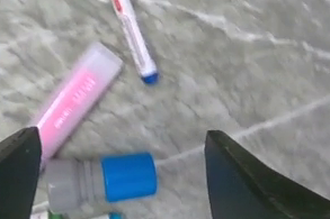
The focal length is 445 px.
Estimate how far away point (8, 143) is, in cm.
12.9
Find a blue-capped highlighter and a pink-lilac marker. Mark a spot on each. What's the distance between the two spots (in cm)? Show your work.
Blue-capped highlighter: at (101, 181), depth ~ 26.0 cm
Pink-lilac marker: at (76, 98), depth ~ 26.5 cm
Offset in the image plane ~ 5.1 cm
Depth offset = 26.5 - 26.0 = 0.5 cm
Distance = sqrt(offset in the image plane**2 + depth offset**2) = sqrt(5.1**2 + 0.5**2) = 5.1 cm
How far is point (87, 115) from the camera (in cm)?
28.1
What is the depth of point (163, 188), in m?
0.291
